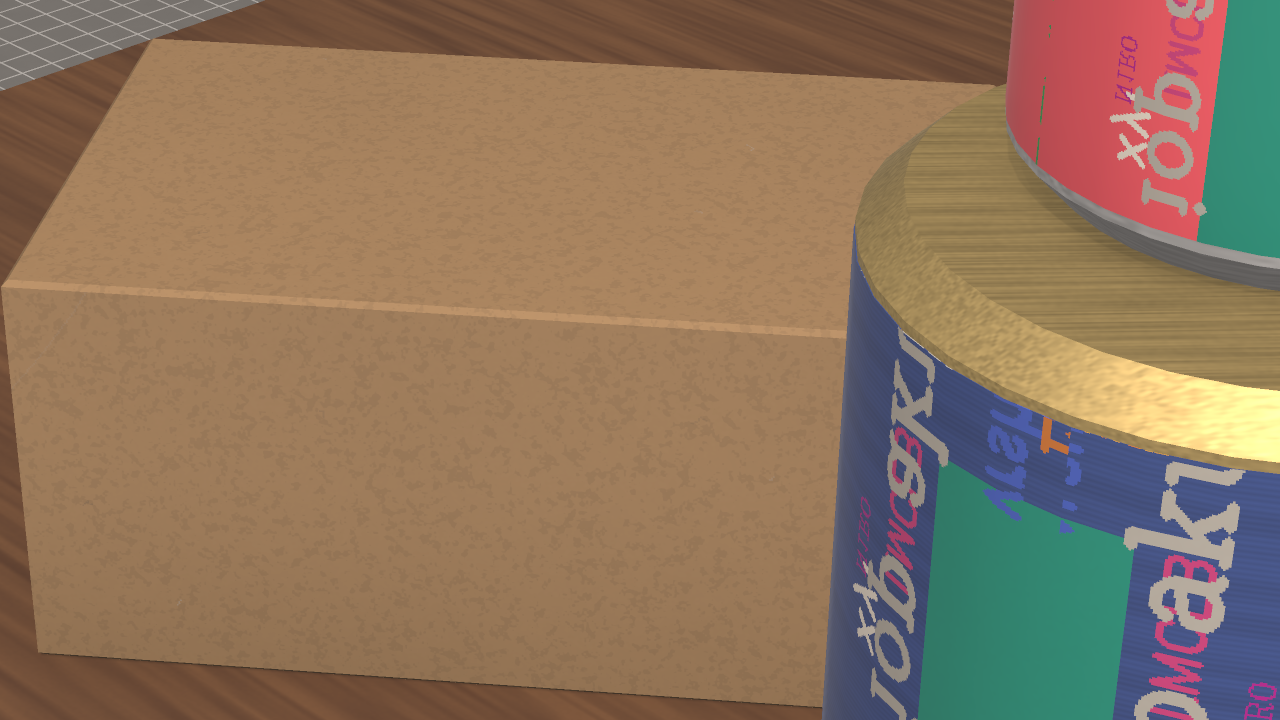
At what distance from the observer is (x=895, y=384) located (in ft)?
0.786

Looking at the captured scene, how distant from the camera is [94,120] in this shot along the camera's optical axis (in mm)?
599

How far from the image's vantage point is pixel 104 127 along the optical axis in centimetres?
44.5

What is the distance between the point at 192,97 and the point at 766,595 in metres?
0.125

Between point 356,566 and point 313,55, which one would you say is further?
point 313,55

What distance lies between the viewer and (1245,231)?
0.746 feet

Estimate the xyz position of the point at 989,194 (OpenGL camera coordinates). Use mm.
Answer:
(30, 14, -248)

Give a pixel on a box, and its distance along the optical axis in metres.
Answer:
(449, 368), 0.401 metres

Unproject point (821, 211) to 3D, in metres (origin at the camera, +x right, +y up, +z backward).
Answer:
(0.027, 0.022, -0.425)

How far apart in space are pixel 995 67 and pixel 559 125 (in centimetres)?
20.8

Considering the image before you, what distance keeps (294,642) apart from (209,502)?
0.087 ft

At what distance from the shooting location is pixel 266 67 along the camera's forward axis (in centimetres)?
46.7

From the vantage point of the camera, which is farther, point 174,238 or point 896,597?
point 174,238

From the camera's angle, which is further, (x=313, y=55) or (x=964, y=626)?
(x=313, y=55)

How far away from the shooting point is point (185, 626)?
16.80 inches

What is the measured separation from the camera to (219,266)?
1.331ft

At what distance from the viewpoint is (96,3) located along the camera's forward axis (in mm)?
3050

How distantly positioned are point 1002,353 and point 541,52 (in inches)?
16.39
